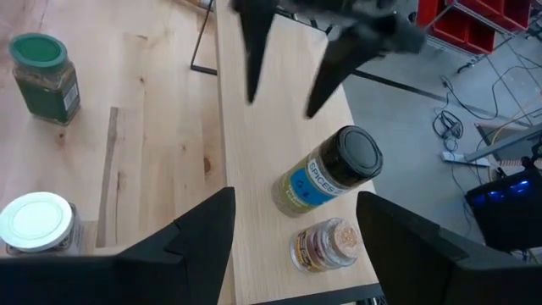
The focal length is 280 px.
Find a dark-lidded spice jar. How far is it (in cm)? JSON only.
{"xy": [341, 164], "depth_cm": 19.5}
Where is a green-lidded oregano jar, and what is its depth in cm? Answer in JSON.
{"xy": [44, 69], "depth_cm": 27.6}
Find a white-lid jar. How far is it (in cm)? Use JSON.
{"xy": [40, 225], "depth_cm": 21.4}
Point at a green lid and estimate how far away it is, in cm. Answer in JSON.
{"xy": [38, 52], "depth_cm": 27.7}
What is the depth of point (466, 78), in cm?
332.7
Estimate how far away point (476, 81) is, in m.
3.412
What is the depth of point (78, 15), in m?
0.437
